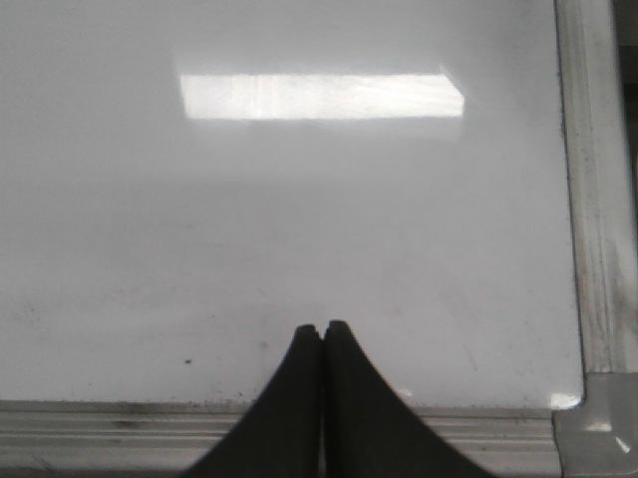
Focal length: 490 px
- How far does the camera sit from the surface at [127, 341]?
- around 14.8 cm
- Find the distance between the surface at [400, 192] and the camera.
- around 16.0 cm
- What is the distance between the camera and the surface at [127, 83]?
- around 16.3 cm
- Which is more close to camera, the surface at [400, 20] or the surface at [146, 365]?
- the surface at [146, 365]
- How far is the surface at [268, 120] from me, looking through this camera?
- around 16.3 cm
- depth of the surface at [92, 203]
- around 15.5 cm
